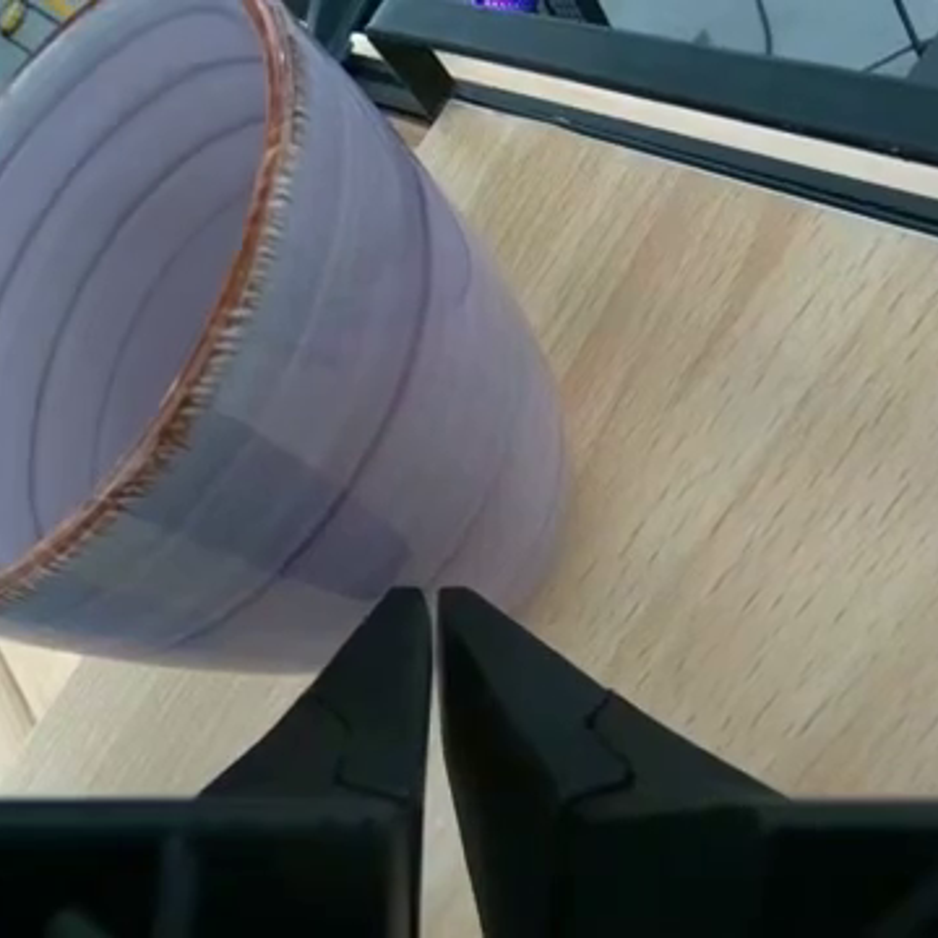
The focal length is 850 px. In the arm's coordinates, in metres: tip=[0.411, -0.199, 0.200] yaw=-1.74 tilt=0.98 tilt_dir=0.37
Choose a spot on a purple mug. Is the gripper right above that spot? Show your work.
Purple mug: pixel (201, 426)
Where the gripper would land: (616, 690)
Gap right in the image ≈ -0.002 m
Gap up in the image ≈ 0.011 m
Image right, in the arm's axes = (cos(yaw), sin(yaw)) = (cos(-1.74), sin(-1.74)) = (-0.168, -0.986)
Image up, in the arm's axes = (-sin(yaw), cos(yaw)) = (0.986, -0.168)
Move = gap right × image right + gap up × image up = -0.002 × (-0.168, -0.986) + 0.011 × (0.986, -0.168) = (0.011, 0.000) m
Goal = tip + move = (0.411, -0.199) + (0.011, 0.000) = (0.422, -0.199) m
Length of the move = √(0.011² + 0.000²) = 0.011 m
Lined up (within 0.02 m)? 0.011 < 0.02, so yes
